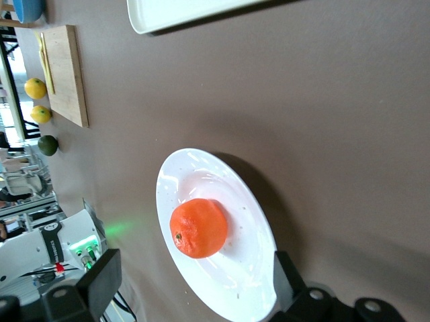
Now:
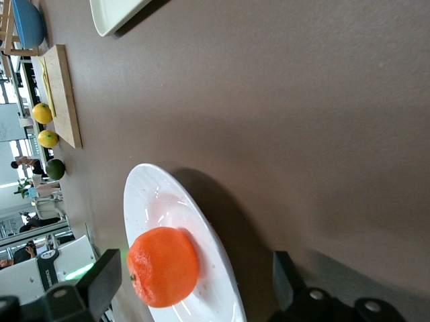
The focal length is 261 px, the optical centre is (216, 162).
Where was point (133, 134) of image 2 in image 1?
[162, 120]
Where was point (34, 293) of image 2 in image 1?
[40, 261]
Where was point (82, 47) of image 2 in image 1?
[101, 33]
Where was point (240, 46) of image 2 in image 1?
[282, 69]
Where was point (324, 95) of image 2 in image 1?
[344, 112]
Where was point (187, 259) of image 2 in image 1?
[220, 222]
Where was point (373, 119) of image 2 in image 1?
[373, 131]
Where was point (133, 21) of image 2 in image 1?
[173, 25]
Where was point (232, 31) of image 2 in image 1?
[276, 56]
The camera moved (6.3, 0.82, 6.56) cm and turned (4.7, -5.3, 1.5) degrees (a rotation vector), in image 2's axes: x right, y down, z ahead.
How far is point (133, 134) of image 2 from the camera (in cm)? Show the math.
Match in image 1: (162, 120)
Lens distortion: small
Corrected for the turn = (162, 120) rotated by (-4.7, 5.3, -1.5) degrees = (186, 143)
Parallax in x = 186 - 133 = 53 px
Pixels from centre = 186 - 216 = -30 px
Depth = (focal length * move right - pixels from centre * move ahead) / parallax = (261 * 6.3 - (-30) * 6.56) / 53 = (1644.3 - (-196.8)) / 53 = 1841.1 / 53 = 34.7 cm
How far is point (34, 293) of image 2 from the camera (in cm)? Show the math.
Match in image 1: (40, 261)
Lens distortion: small
Corrected for the turn = (40, 261) rotated by (-4.7, 5.3, -1.5) degrees = (71, 284)
Parallax in x = 71 - 34 = 37 px
Pixels from centre = 71 - 216 = -145 px
Depth = (focal length * move right - pixels from centre * move ahead) / parallax = (261 * 6.3 - (-145) * 6.56) / 37 = (1644.3 - (-951.2)) / 37 = 2595.5 / 37 = 70.1 cm
